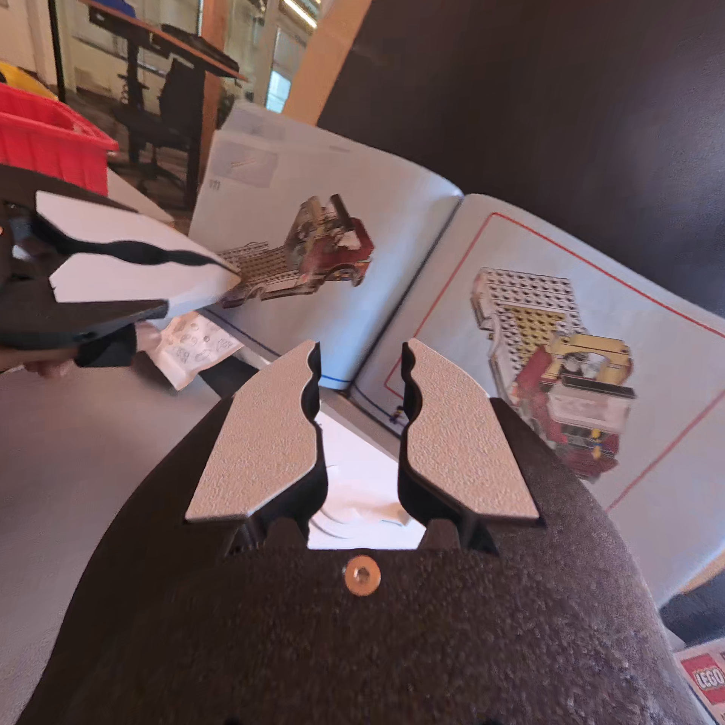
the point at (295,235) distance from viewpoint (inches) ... 7.2
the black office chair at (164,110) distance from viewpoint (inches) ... 112.2
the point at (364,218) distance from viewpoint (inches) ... 6.5
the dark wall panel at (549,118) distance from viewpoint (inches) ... 5.8
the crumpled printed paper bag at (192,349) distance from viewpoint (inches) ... 13.4
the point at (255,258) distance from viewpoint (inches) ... 7.6
